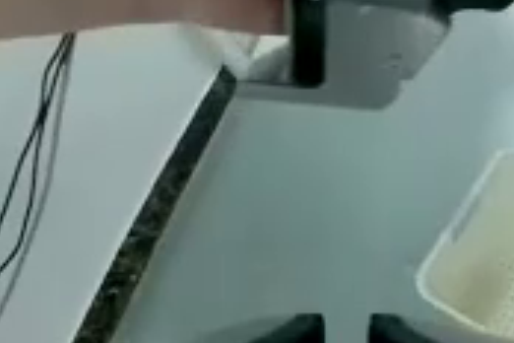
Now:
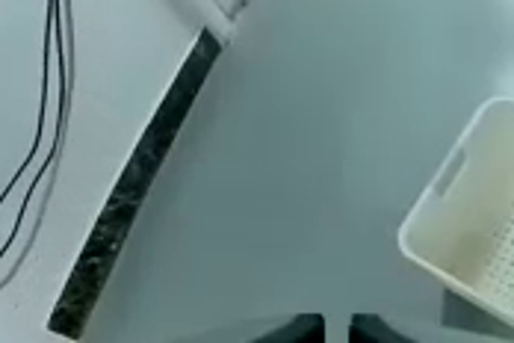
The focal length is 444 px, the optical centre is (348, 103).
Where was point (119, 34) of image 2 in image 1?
[143, 71]
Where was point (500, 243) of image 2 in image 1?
[511, 285]
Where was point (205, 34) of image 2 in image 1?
[224, 72]
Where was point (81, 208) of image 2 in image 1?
[102, 240]
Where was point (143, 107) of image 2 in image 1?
[163, 143]
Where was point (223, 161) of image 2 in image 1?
[241, 198]
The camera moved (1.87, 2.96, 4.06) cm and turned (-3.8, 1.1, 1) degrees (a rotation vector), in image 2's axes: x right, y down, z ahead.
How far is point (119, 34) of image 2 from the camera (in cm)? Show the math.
Match in image 1: (143, 71)
Lens distortion: too large to triangulate
Estimated depth ≈ 107.1 cm
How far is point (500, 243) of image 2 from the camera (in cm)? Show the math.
Match in image 1: (511, 285)
Lens distortion: too large to triangulate
Estimated depth ≈ 60.7 cm
